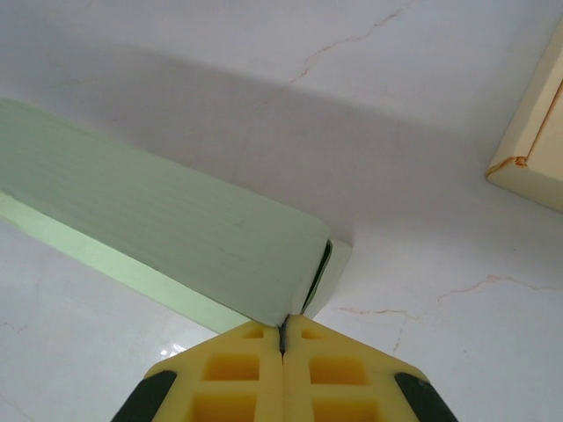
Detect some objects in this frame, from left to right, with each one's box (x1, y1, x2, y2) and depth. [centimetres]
1. light green box: [0, 99, 329, 332]; 10.5 cm
2. beige box: [486, 20, 563, 212]; 15.0 cm

